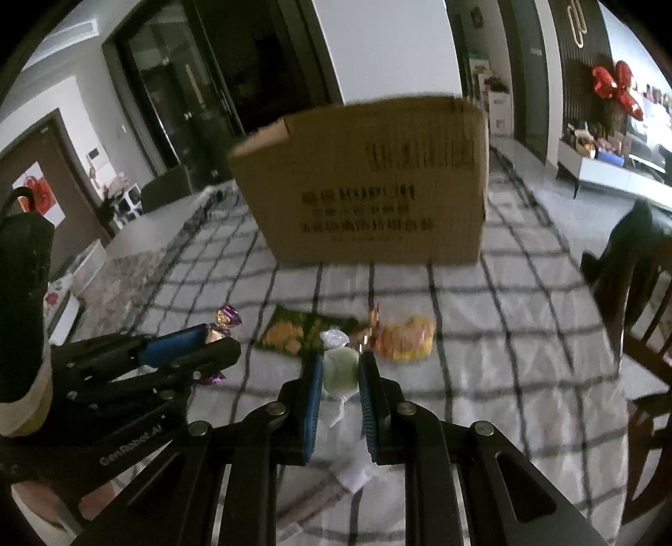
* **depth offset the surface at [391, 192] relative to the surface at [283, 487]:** 2 in
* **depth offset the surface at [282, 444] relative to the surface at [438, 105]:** -7 in
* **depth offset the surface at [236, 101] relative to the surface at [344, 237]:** 37 in
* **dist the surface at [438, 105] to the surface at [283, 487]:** 16 in
